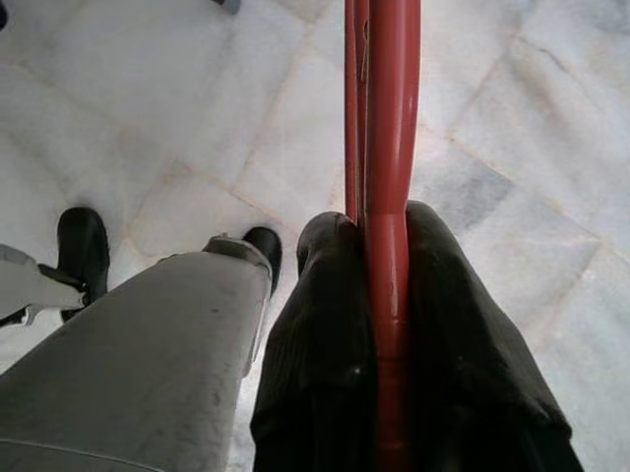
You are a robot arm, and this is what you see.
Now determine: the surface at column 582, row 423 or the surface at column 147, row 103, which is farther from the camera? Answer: surface at column 582, row 423
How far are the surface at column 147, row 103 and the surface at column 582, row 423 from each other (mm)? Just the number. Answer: 901
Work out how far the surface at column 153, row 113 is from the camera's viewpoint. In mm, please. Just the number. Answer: 595
